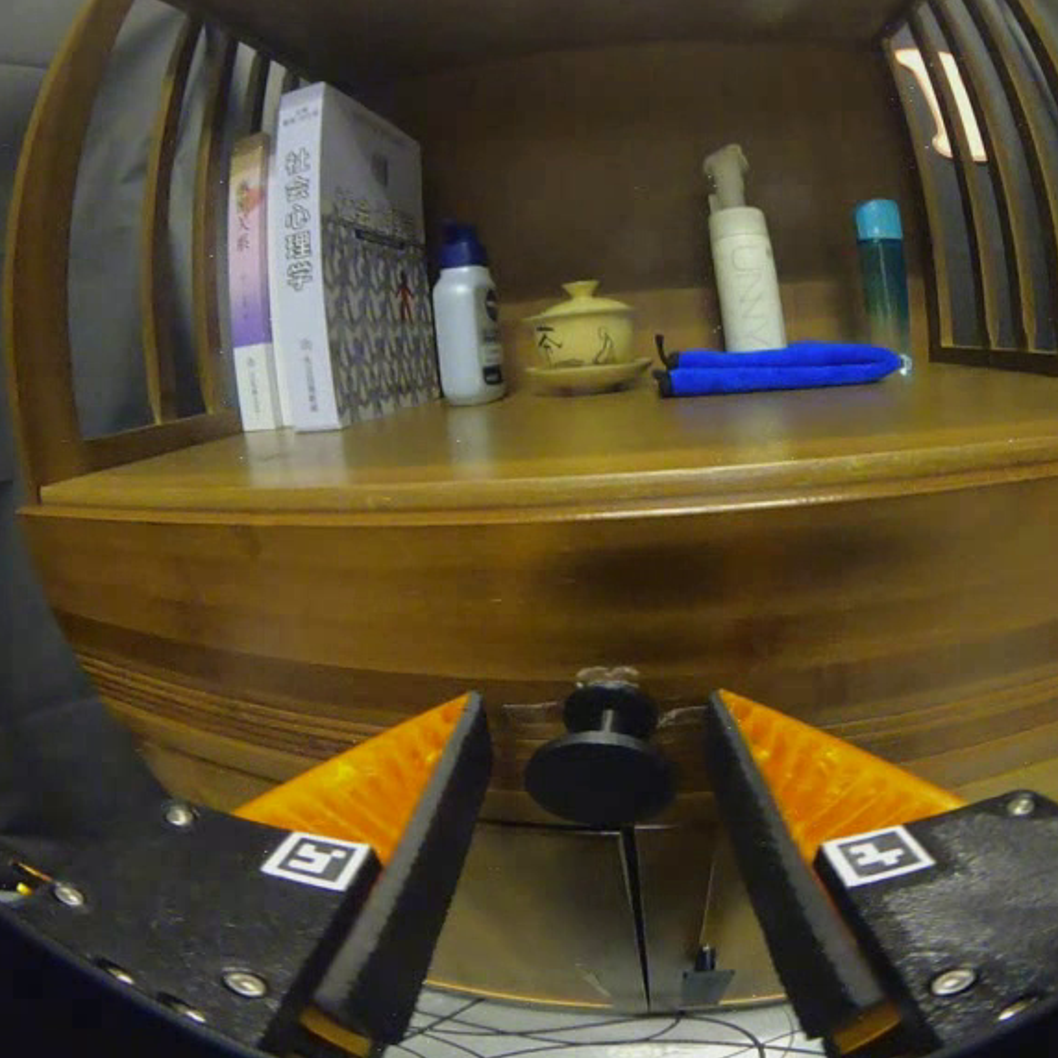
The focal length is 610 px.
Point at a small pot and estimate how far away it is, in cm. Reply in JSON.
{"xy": [579, 332], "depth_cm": 37.5}
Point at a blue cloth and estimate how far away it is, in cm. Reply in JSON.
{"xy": [809, 363], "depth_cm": 32.7}
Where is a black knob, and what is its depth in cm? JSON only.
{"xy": [596, 775], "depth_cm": 12.1}
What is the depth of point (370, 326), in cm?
36.0
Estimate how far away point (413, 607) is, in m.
0.165
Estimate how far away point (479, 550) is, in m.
0.160
